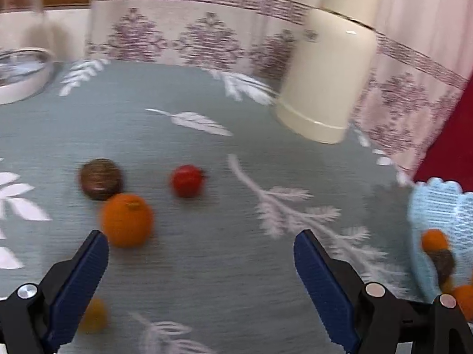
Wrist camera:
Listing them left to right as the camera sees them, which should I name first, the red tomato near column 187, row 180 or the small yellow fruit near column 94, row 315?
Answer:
the small yellow fruit
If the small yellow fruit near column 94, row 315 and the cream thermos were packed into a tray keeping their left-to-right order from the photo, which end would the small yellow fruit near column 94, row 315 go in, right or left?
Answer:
left
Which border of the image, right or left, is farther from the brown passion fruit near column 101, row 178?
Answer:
right
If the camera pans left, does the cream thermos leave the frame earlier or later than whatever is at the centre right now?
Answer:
earlier
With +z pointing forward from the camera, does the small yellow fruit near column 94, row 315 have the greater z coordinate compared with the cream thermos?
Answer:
no
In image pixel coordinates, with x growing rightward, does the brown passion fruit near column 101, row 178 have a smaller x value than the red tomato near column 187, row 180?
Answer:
yes
